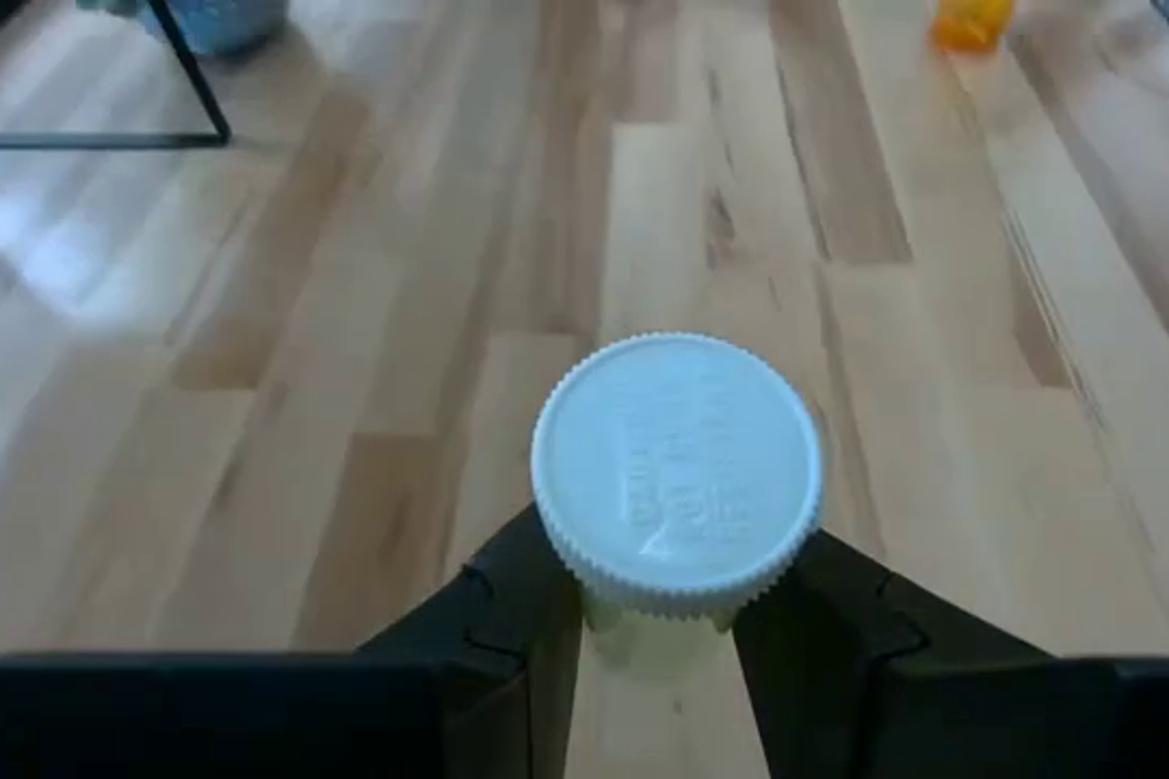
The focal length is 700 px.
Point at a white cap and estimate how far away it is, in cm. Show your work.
Pixel: (674, 436)
Edge pixels: (533, 474), (821, 474)
Apparent size = 821 - 533 = 288 px
Physical size ≈ 2.7 cm
Depth = focal length × physical size / apparent size = 700 × 2.7 / 288 = 6.6 cm
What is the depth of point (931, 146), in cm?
34.9
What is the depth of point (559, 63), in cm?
40.8
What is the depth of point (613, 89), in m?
0.390
